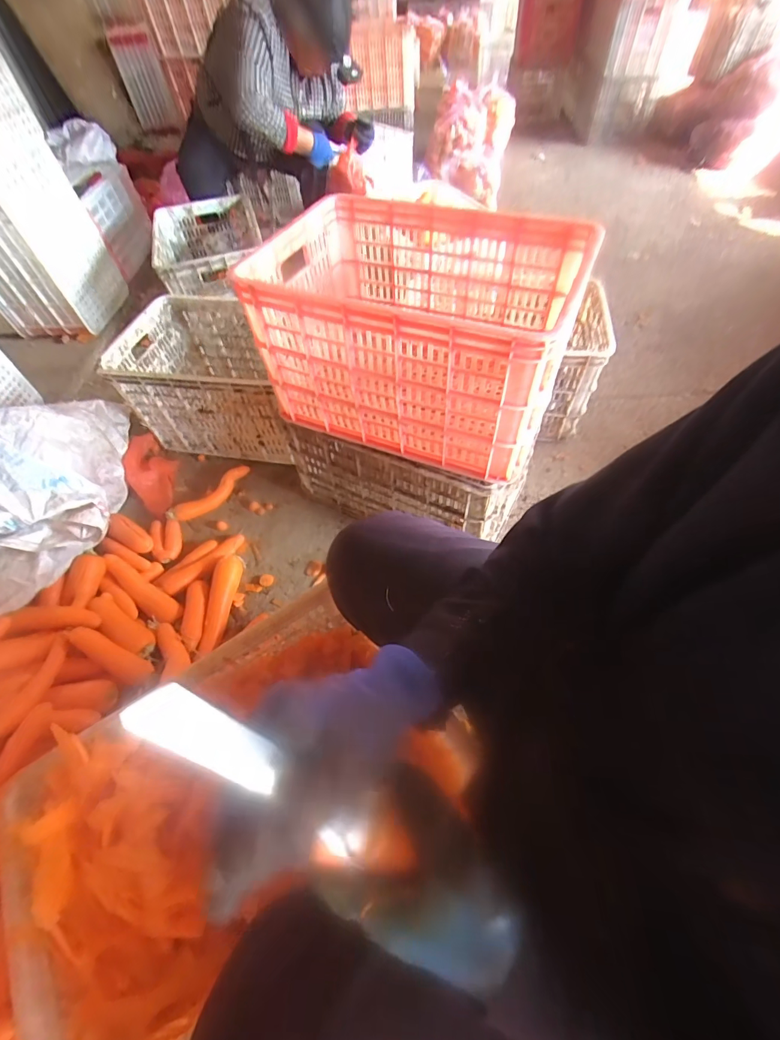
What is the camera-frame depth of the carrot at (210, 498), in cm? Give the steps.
Opposite edges: (169, 519), (247, 466)
True size across the line of sight ~ 25.4 cm
Size in the image = sqrt((247 - 169)**2 + (519 - 466)**2) = 94 px
Focal length ~ 410 px
Depth = focal length * true size / size in the image = 410 * 25.4 / 94 = 110.8 cm
